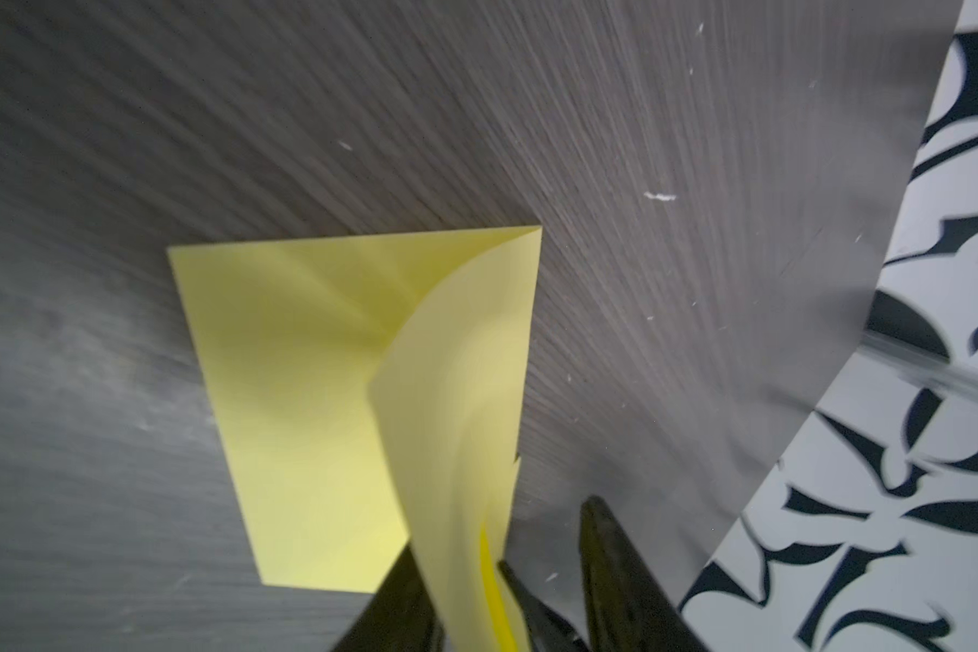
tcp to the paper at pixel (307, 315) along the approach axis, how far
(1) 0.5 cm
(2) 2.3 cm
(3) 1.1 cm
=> 2
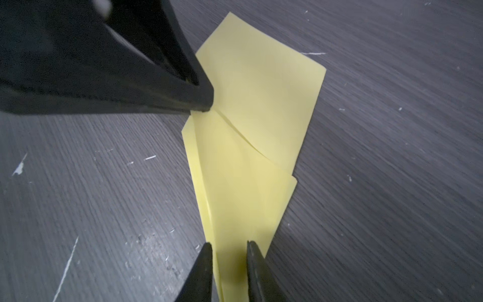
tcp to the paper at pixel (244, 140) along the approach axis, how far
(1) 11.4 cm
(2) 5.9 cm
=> 2
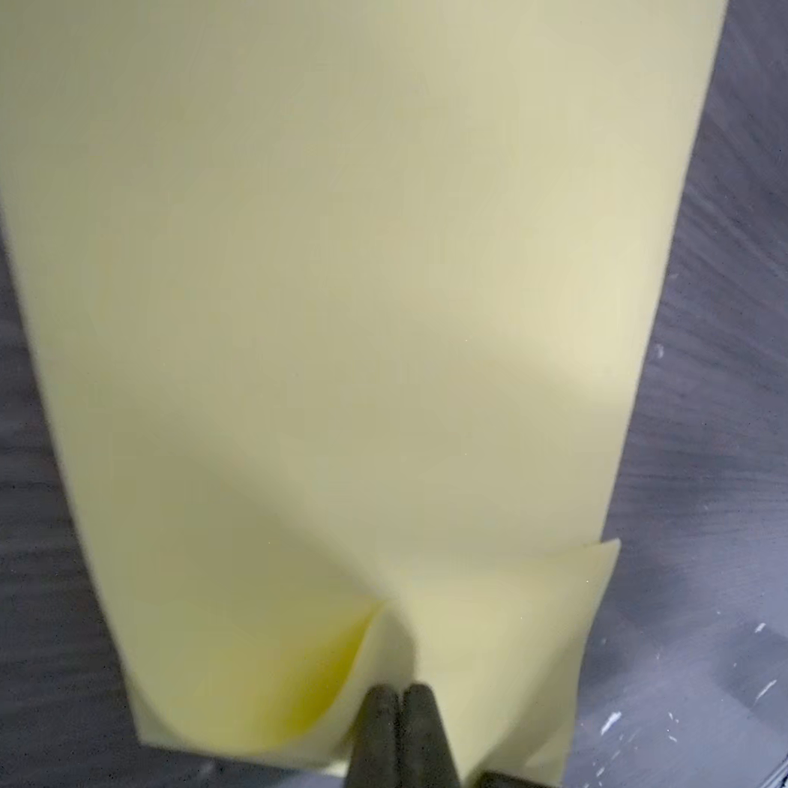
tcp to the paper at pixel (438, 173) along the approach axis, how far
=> 0.8 cm
